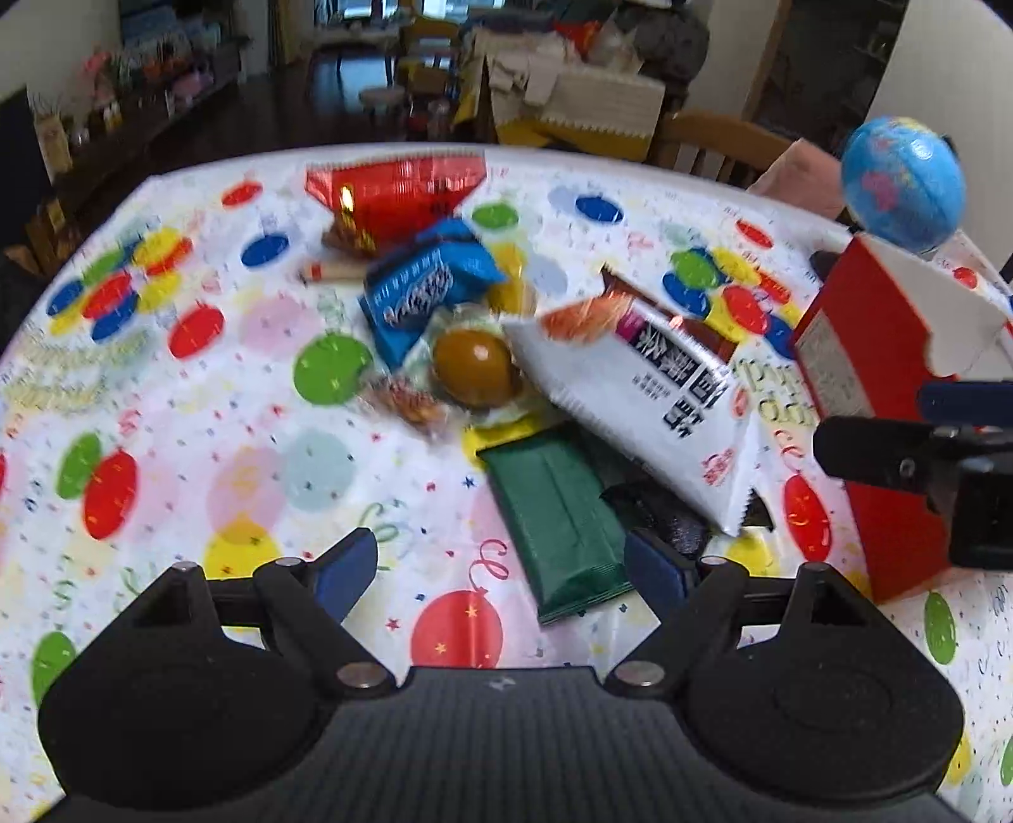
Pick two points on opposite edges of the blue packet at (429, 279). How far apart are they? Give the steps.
Physical span ≈ 7.3 cm
Endpoints: (371, 328), (477, 241)
Span in pixels = √((477 − 371)² + (328 − 241)²) = 137 px
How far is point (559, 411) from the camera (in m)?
0.233
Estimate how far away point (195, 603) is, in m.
0.072
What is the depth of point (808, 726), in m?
0.040
